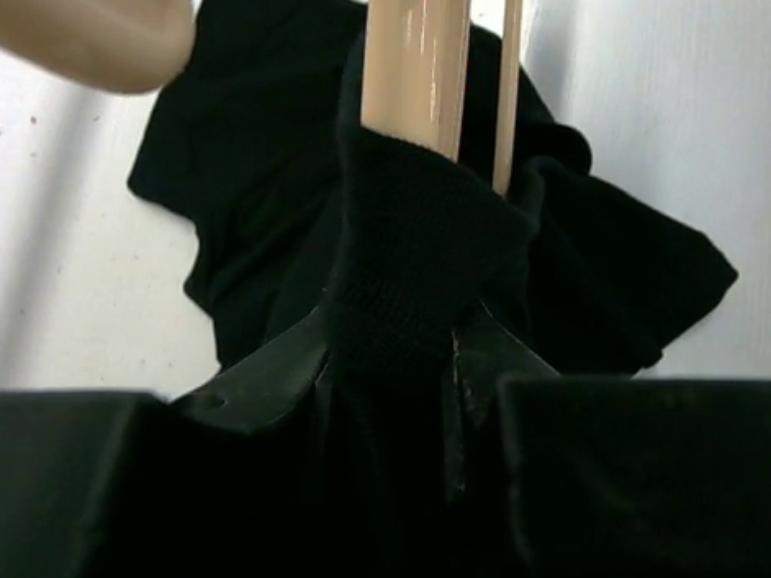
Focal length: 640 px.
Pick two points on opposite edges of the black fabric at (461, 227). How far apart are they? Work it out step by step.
Actual size: about 35.9 cm
Edge pixels: (144, 140), (720, 299)
Apparent size = sqrt((720 - 144)^2 + (299 - 140)^2) = 598 px
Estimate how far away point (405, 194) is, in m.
0.104
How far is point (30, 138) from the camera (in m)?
0.427
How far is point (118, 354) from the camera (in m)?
0.391
